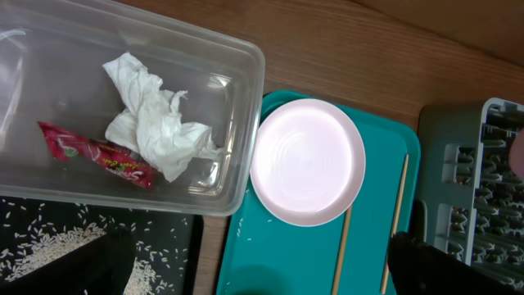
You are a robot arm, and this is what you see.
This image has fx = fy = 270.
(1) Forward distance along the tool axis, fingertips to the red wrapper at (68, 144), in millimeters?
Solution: approx. 200 mm
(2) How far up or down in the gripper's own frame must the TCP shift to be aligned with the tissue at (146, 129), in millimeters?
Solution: down by 41 mm
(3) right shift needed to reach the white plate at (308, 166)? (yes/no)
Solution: yes
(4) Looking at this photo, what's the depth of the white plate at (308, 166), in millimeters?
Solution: approx. 408 mm
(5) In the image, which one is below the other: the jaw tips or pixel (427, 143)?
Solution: the jaw tips
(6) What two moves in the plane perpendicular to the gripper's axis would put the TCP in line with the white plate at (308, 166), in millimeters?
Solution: right by 68 mm, down by 132 mm
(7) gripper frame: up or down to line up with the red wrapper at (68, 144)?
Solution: down
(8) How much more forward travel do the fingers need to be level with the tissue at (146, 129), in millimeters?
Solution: approx. 208 mm
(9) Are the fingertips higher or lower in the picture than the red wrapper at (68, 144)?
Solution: lower
